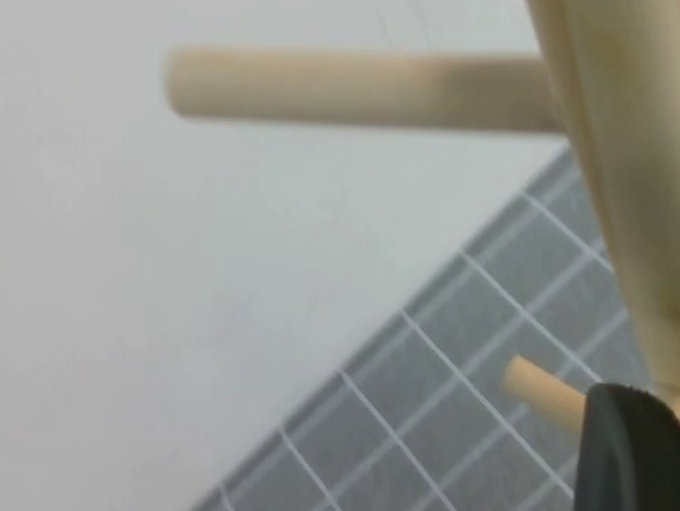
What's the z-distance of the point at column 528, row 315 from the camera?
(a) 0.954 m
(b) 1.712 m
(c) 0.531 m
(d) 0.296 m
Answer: (c) 0.531 m
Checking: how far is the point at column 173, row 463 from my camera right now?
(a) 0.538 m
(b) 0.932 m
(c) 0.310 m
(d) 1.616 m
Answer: (a) 0.538 m
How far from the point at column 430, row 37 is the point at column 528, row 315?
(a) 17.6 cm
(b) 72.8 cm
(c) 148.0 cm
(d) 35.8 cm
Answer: (a) 17.6 cm
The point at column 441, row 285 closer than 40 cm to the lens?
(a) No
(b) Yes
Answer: (a) No
